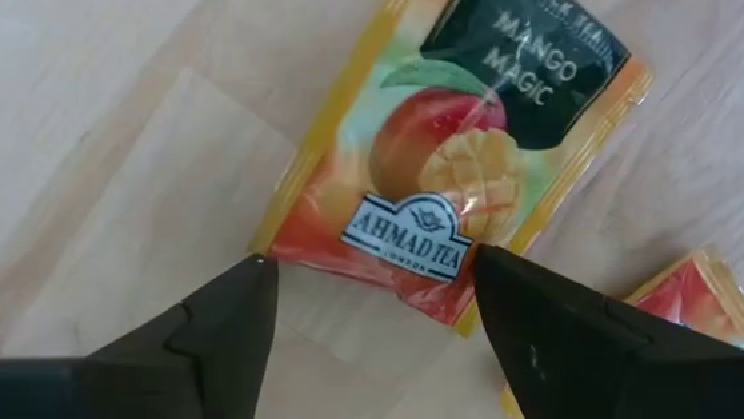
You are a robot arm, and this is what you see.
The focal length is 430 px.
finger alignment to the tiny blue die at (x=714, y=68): Tiny blue die not visible
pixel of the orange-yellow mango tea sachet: (x=462, y=139)
